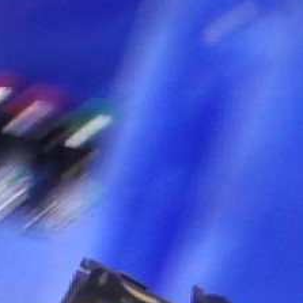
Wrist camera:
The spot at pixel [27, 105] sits 0.441 m from the camera.
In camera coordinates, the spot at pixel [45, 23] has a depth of 0.405 m.
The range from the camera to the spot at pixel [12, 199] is 0.426 m.
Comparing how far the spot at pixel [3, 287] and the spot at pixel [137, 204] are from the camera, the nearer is the spot at pixel [137, 204].
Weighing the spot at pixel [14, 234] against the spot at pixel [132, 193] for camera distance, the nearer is the spot at pixel [132, 193].
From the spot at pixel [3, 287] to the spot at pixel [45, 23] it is 0.197 m.
